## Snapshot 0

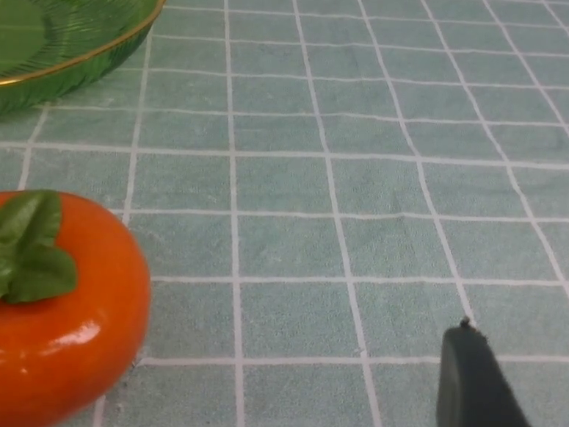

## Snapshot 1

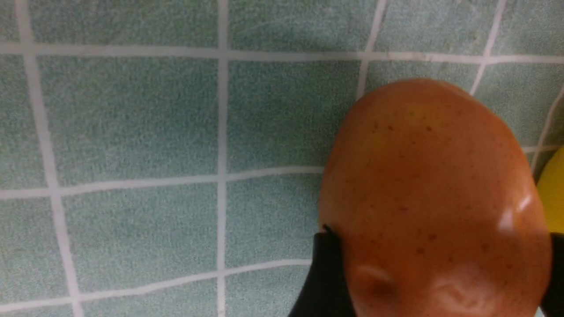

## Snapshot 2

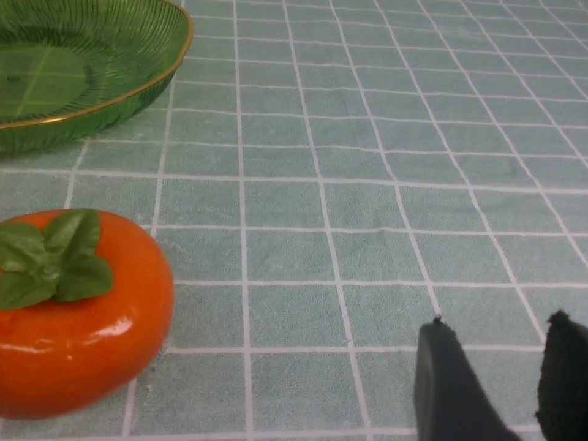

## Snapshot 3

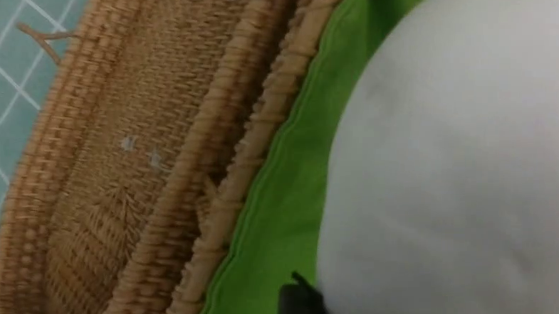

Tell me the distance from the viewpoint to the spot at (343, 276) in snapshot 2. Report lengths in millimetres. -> approximately 286 mm
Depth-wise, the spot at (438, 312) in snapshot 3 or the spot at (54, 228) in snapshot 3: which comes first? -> the spot at (438, 312) in snapshot 3
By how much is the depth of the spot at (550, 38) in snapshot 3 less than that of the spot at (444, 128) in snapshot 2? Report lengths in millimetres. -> 316 mm
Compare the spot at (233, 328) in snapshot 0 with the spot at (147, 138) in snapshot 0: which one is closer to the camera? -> the spot at (233, 328) in snapshot 0
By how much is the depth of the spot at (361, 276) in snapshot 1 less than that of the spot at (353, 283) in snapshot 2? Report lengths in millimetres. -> 179 mm
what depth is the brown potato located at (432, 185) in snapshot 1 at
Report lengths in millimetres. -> approximately 104 mm
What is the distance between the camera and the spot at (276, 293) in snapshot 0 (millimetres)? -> approximately 271 mm
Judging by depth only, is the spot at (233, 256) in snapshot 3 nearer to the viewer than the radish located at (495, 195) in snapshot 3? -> no
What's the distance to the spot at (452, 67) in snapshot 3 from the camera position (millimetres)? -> approximately 94 mm
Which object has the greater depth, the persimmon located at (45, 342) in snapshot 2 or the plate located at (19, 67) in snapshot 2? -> the plate
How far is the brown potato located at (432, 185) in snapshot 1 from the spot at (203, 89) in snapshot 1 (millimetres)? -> approximately 67 mm
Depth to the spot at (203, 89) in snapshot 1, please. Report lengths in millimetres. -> approximately 113 mm
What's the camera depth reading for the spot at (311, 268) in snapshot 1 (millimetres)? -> approximately 94 mm
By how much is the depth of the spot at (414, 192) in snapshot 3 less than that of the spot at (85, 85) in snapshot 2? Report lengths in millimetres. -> 302 mm
